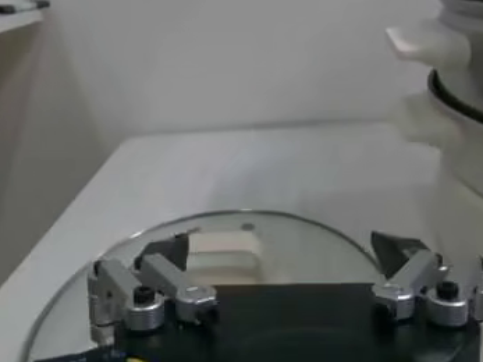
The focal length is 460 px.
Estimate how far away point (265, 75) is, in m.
0.690
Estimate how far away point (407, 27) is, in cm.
34.5
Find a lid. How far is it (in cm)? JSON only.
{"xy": [233, 240], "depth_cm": 33.5}
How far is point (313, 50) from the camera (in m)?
0.669
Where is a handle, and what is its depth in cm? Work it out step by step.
Position in the image: (428, 43)
Endpoints: (390, 44), (468, 44)
Size in pixels = 468 - 390 = 78 px
True size: about 5.0 cm
Distance from the camera = focal length * true size / size in pixels = 460 * 5.0 / 78 = 29.5 cm
